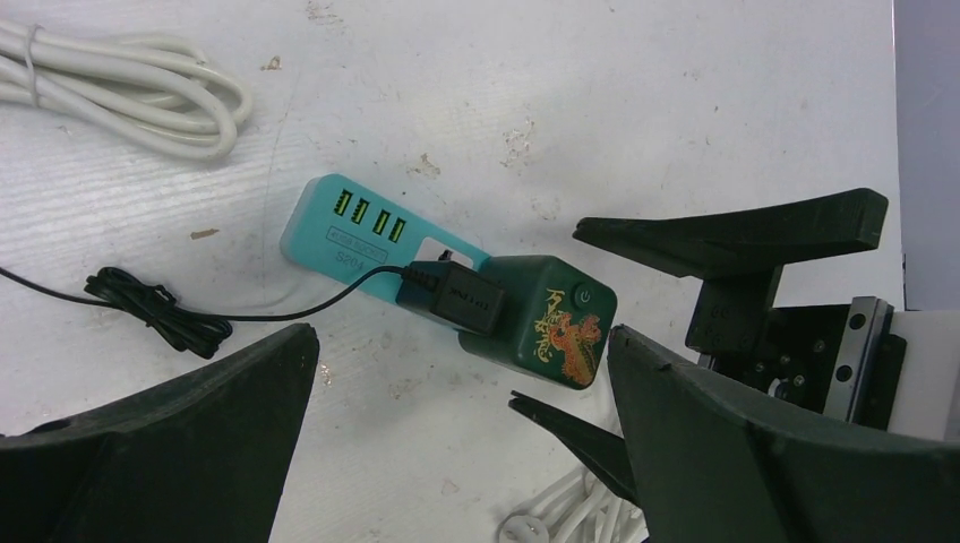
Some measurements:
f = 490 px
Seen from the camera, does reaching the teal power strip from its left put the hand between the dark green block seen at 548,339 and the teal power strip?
No.
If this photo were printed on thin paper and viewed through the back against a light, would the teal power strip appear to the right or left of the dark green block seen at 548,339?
Right.
